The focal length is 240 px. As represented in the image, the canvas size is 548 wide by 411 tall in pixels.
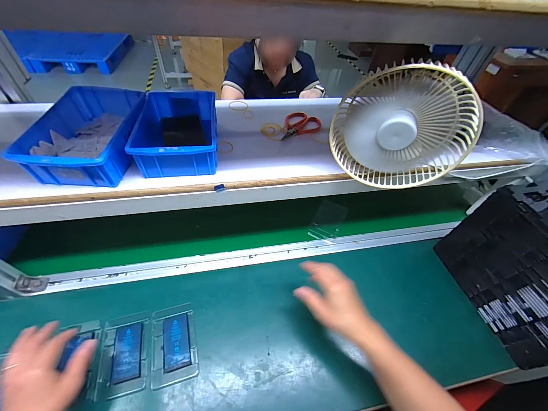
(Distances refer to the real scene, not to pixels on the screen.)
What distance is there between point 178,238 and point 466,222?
73.4 cm

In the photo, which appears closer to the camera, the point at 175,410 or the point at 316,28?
the point at 316,28

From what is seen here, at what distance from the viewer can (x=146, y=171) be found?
1.302ft

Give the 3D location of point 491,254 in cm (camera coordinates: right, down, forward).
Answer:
(44.8, 10.1, 49.1)

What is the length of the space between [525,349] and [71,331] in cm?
81.2

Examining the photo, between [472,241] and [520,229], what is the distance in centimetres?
9.3

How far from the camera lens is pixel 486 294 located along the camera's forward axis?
509 millimetres

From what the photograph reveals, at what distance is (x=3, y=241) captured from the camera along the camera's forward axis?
499mm

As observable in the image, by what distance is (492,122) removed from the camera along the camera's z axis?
0.559m

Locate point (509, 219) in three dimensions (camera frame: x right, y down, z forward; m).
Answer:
(0.447, 0.026, 0.452)

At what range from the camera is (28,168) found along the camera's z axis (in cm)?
35.3

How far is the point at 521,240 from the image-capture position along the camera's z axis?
439 mm

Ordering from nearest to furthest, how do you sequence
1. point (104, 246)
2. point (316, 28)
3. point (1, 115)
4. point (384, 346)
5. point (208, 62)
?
point (316, 28) < point (384, 346) < point (1, 115) < point (104, 246) < point (208, 62)

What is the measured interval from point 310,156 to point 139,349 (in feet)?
1.577

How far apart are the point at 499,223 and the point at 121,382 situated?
75.2cm

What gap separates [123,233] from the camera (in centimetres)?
64.5

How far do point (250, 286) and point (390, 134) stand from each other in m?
0.400

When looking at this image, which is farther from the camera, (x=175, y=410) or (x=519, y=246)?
(x=519, y=246)

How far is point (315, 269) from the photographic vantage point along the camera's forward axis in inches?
16.50

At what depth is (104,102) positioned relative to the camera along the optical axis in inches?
18.22

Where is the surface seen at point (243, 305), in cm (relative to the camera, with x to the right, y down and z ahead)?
(-6.4, 20.9, 49.9)

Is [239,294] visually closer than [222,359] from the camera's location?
No

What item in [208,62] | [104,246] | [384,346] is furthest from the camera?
[208,62]
